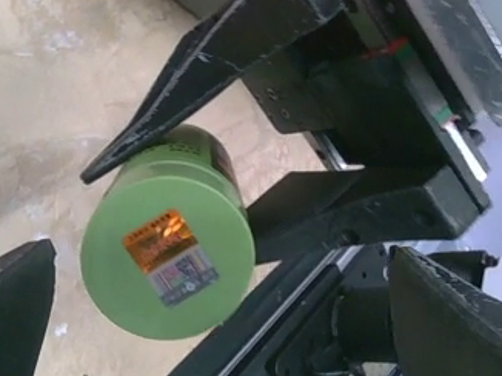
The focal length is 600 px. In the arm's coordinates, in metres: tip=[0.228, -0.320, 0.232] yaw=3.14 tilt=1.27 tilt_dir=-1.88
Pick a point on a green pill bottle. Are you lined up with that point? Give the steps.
Green pill bottle: pixel (168, 247)
Spot straight below the gripper: (131, 270)
Offset right in the picture ≈ 0.005 m
Offset up in the picture ≈ 0.006 m
Picture right, in the arm's axes = (cos(yaw), sin(yaw)) = (cos(3.14), sin(3.14)) = (-1.000, 0.002)
Picture up, in the arm's axes = (-sin(yaw), cos(yaw)) = (-0.002, -1.000)
Move = offset right × picture right + offset up × picture up = 0.005 × (-1.000, 0.002) + 0.006 × (-0.002, -1.000) = (-0.005, -0.006) m
New position = tip + move = (0.228, -0.320) + (-0.005, -0.006) = (0.223, -0.326) m
Length of the move = √((-0.005)² + (-0.006)²) = 0.008 m
Lined up (within 0.02 m)? 0.008 < 0.02, so yes
